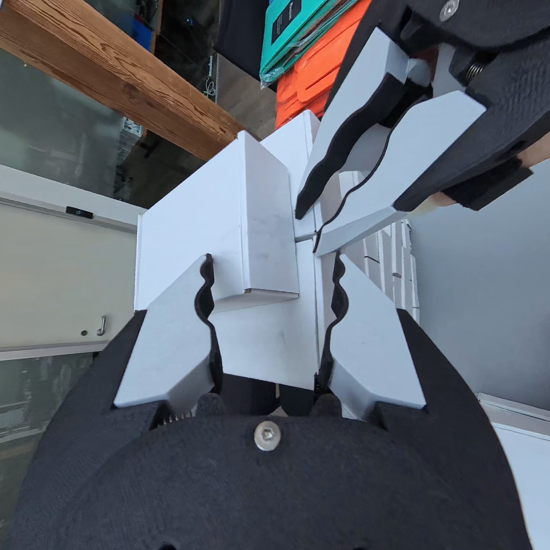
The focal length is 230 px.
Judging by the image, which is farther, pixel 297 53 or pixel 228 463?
pixel 297 53

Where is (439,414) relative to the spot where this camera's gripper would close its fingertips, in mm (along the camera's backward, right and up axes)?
(96, 41, -49)

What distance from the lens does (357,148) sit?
140 mm

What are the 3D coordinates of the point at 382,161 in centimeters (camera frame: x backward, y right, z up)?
(-10.4, 4.9, 5.1)

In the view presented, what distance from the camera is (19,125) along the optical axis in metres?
1.528

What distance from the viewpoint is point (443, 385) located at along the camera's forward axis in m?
0.063

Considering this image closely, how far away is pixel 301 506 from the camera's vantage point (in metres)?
0.041

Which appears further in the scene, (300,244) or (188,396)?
(300,244)

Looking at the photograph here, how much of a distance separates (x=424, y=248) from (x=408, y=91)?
0.505 meters

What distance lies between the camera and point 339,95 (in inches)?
4.81

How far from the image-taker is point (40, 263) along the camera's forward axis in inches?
61.01

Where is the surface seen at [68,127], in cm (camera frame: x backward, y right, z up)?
(-172.7, -154.2, 110.3)

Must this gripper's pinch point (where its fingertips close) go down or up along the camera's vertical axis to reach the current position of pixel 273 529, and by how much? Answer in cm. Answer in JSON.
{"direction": "down", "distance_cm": 5.7}

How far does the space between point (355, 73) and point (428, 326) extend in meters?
0.544

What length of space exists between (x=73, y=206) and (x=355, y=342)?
7.241 feet

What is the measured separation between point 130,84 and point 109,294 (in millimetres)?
1561

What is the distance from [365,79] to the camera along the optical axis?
0.358 feet

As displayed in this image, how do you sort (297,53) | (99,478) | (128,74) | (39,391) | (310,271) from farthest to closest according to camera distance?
(39,391) → (128,74) → (297,53) → (310,271) → (99,478)

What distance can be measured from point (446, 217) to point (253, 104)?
96.18 inches

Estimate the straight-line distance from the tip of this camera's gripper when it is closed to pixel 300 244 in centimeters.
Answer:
2.8

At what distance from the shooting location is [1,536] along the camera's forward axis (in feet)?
4.398

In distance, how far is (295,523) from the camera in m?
0.039

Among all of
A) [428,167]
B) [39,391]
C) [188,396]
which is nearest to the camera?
[188,396]

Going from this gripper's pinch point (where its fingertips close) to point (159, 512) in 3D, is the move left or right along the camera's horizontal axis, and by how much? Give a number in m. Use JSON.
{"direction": "left", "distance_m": 0.020}

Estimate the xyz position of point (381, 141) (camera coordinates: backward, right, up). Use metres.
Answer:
(-0.137, 0.063, 0.080)

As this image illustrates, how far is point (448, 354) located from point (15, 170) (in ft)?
7.759

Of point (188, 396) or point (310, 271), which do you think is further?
point (310, 271)
